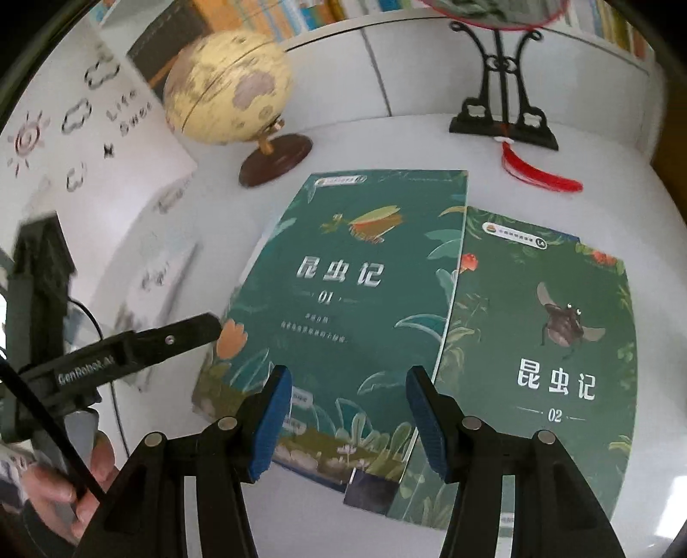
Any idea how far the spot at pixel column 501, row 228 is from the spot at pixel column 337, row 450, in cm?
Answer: Approximately 19.2 cm.
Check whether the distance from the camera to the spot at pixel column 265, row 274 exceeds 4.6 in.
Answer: Yes.
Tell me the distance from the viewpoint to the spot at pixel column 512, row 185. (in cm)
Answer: Approximately 21.6 cm.
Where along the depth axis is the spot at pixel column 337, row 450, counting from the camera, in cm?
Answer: Approximately 13.3 cm.
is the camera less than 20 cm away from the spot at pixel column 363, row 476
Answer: Yes.
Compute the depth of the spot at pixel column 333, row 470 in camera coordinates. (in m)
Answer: Approximately 0.132 m.
